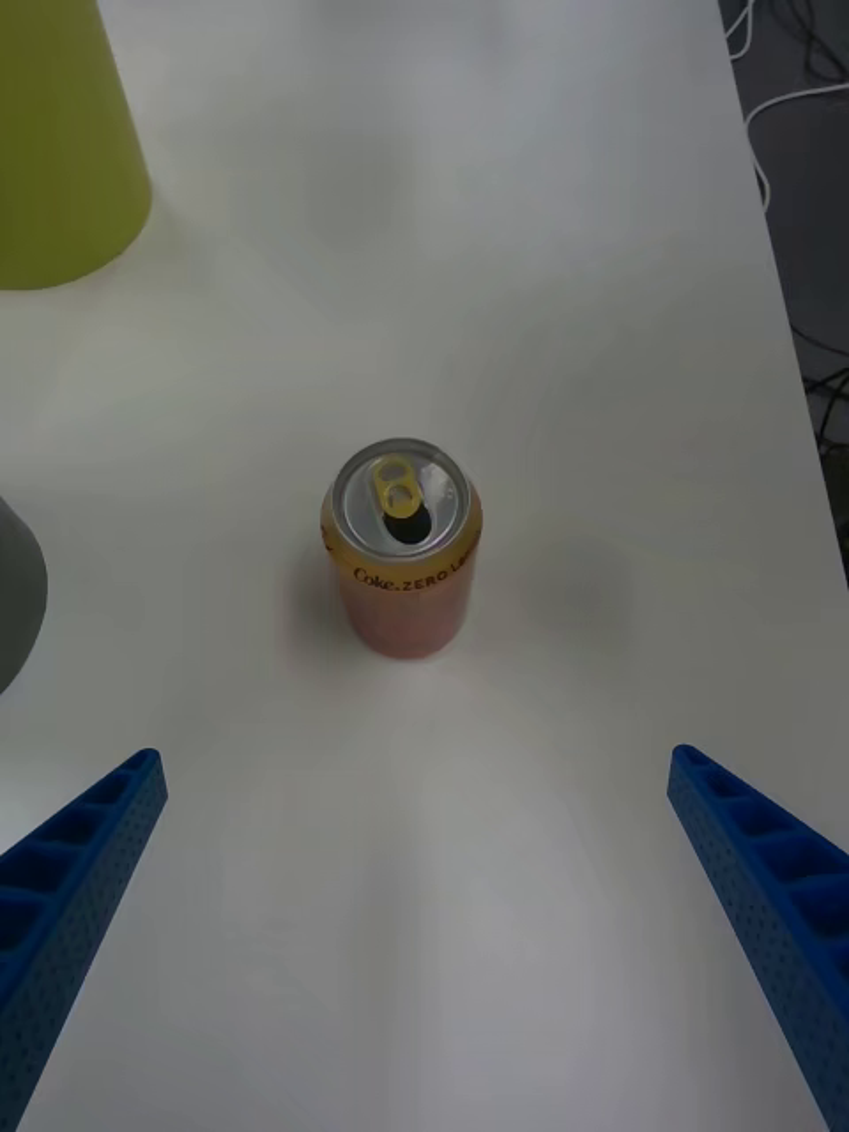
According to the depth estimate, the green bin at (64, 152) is 42 cm from the camera.
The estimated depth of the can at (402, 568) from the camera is 26 cm.
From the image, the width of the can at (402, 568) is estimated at 6 cm.
